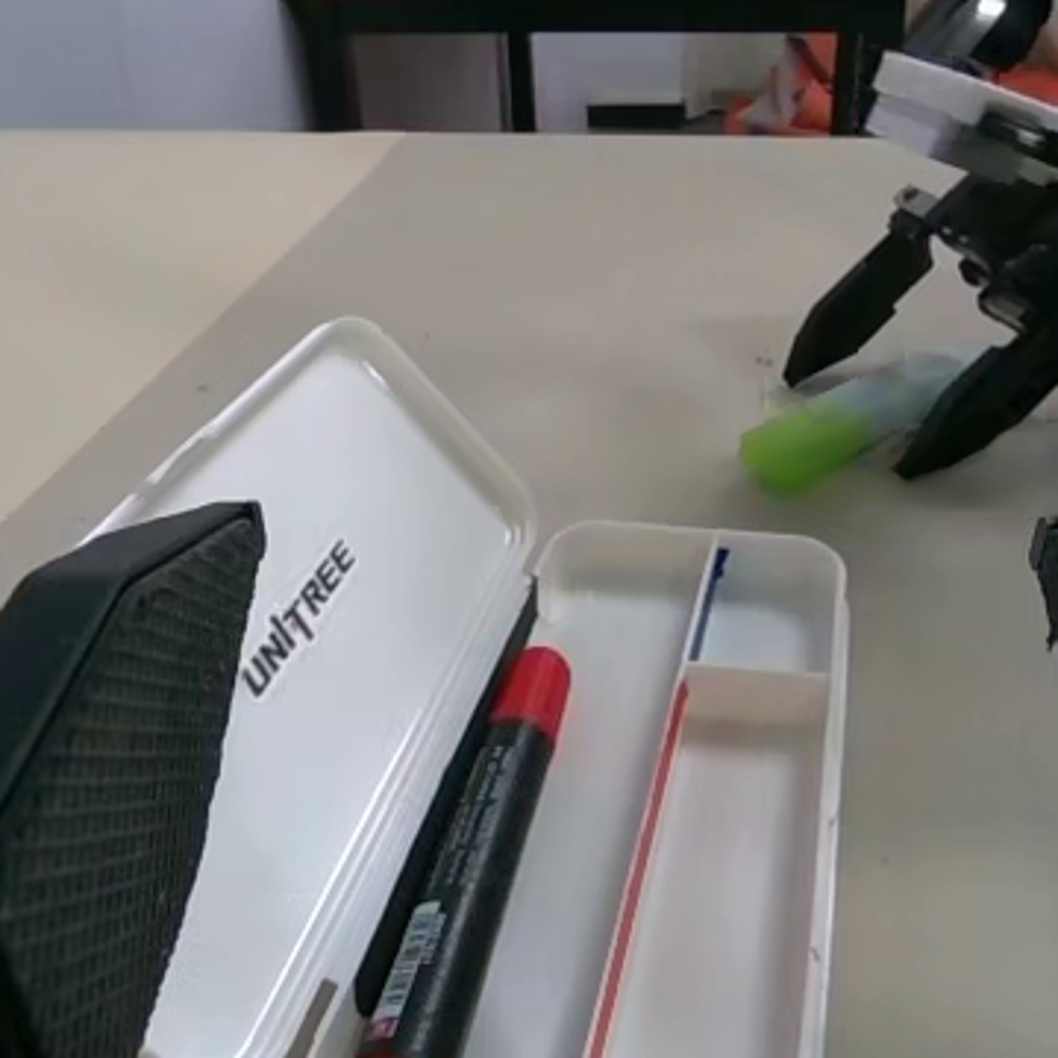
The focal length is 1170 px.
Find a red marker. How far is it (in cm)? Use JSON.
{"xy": [415, 1035], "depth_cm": 20.3}
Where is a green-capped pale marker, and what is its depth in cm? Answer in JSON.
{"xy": [800, 448], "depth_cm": 37.4}
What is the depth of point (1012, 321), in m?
0.375
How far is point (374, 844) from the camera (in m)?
0.248
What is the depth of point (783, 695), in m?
0.277
